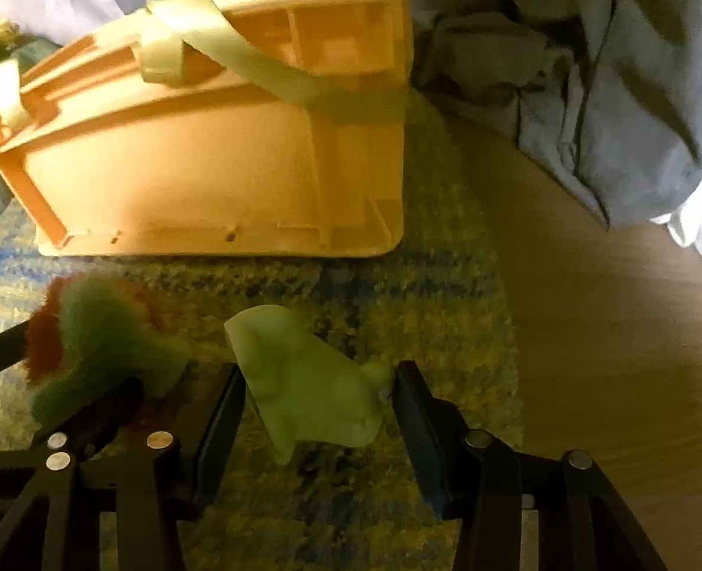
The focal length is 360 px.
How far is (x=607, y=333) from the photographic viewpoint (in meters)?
0.175

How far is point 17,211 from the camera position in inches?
10.92

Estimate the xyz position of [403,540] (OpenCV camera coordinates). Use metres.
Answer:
(0.024, 0.103, 0.119)

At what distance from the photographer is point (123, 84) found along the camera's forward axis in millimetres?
119

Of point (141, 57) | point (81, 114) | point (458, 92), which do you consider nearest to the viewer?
point (141, 57)

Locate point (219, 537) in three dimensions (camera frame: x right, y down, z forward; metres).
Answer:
(-0.053, 0.109, 0.120)

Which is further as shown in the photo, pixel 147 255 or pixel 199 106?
pixel 147 255

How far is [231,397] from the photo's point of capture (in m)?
0.096

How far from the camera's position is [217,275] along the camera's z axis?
0.199m

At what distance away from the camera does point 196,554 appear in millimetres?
114

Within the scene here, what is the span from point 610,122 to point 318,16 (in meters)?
0.235

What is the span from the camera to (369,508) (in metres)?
0.129

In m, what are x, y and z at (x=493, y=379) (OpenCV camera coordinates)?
(0.069, 0.044, 0.160)

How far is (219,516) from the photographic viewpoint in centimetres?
12.6

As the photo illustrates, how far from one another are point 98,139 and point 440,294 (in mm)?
203

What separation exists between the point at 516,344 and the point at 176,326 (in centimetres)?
18.3

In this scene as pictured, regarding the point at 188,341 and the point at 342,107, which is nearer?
the point at 342,107

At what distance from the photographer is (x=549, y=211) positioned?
23.4cm

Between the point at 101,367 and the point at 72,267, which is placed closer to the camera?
the point at 101,367

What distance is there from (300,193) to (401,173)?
6.0 centimetres

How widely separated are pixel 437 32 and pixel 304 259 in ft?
0.861

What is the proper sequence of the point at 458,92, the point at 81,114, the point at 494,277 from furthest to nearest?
the point at 458,92
the point at 494,277
the point at 81,114

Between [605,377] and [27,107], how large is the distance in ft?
1.109
